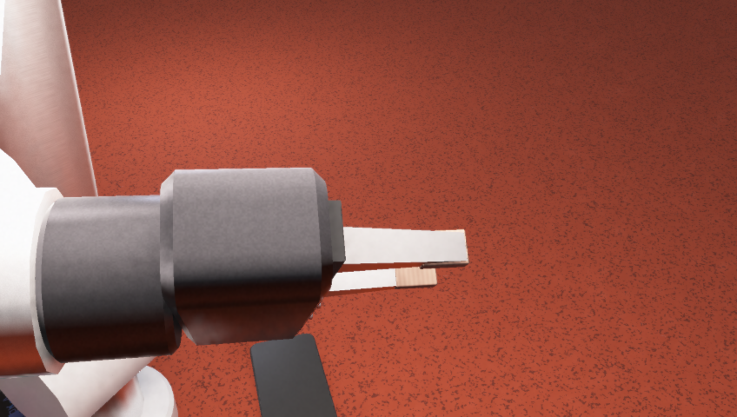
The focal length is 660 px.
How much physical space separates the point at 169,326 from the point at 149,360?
1.278 feet

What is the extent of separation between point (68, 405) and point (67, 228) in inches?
13.63

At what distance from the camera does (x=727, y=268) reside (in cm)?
88.7

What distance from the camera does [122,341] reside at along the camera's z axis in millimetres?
264

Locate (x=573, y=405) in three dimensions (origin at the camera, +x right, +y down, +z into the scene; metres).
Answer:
(0.220, 0.211, 0.703)

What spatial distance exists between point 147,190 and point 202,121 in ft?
0.788

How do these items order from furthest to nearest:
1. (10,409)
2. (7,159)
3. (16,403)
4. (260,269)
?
(10,409), (16,403), (7,159), (260,269)

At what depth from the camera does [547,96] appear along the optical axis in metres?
1.321

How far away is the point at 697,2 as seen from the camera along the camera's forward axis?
1.806m

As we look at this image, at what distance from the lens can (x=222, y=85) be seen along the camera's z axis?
4.491ft

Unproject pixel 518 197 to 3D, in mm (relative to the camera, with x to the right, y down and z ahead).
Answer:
(235, -17, 1027)

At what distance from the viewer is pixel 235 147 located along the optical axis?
1158 mm

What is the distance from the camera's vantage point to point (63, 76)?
0.423 meters

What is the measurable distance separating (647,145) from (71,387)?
39.27 inches

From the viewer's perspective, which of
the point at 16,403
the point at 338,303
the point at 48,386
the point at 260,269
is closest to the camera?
the point at 260,269

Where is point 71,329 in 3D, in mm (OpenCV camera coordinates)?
(-116, 47, 256)

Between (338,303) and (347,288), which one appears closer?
(347,288)

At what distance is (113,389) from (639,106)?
3.587 feet

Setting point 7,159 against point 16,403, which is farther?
point 16,403

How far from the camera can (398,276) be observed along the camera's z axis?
335 mm

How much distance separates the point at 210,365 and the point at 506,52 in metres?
1.058

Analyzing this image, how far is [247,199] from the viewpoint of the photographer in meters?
0.232
